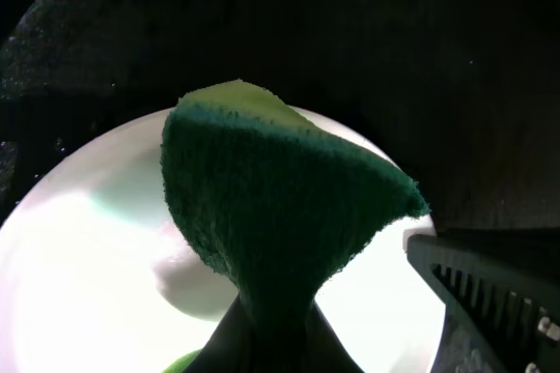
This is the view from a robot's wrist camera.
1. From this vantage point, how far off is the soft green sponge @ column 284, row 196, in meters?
Roughly 0.071 meters from the viewpoint.
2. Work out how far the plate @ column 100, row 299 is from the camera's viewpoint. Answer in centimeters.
Somewhere near 13.5 centimeters.
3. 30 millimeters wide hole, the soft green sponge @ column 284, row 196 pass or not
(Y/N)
N
